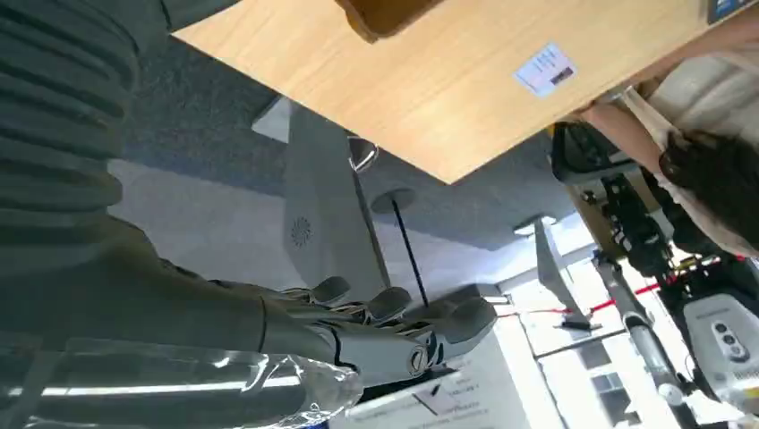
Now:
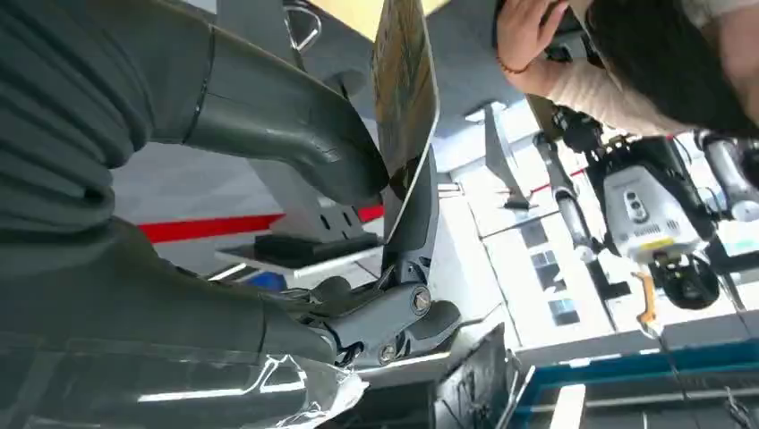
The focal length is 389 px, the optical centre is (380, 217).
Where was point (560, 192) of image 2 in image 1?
[631, 318]
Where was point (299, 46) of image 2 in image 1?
[356, 167]
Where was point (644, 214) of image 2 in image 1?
[743, 352]
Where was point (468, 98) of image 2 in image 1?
[518, 213]
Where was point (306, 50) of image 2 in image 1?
[363, 171]
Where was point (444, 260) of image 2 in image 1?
[497, 383]
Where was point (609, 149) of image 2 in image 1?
[682, 272]
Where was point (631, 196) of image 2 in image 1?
[721, 328]
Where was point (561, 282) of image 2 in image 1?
[634, 416]
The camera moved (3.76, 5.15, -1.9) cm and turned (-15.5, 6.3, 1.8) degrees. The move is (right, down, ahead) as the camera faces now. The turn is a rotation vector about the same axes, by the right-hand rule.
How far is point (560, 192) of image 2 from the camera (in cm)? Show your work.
Same point in image 1: (631, 318)
Lens distortion: small
Without the rotation = (631, 318) rotated by (15.5, -6.3, -1.8) degrees = (569, 201)
Shift in x = 569 - 560 = 9 px, too small to triangulate
Depth by eye ≈ 180.6 cm
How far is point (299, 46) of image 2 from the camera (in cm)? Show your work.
Same point in image 1: (356, 167)
Lens distortion: small
Without the rotation = (356, 167) rotated by (15.5, -6.3, -1.8) degrees = (305, 53)
Shift in y = 53 - 46 = 7 px, too small to triangulate
Depth by eye ≈ 173.2 cm
